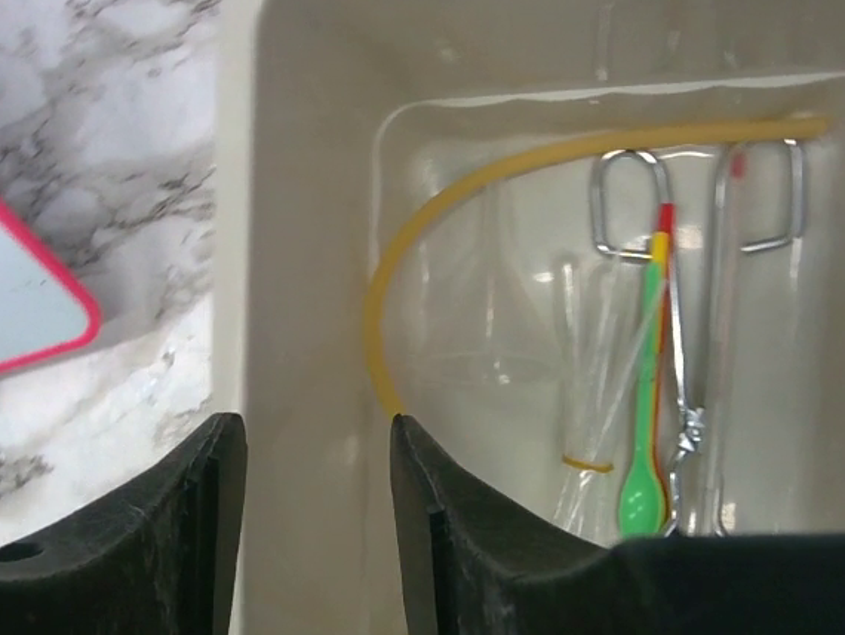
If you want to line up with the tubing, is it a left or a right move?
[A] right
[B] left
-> [A] right
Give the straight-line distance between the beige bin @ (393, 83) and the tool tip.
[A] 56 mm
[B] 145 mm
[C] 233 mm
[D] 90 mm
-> [B] 145 mm
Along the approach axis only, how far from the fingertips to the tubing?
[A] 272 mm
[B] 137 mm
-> [B] 137 mm
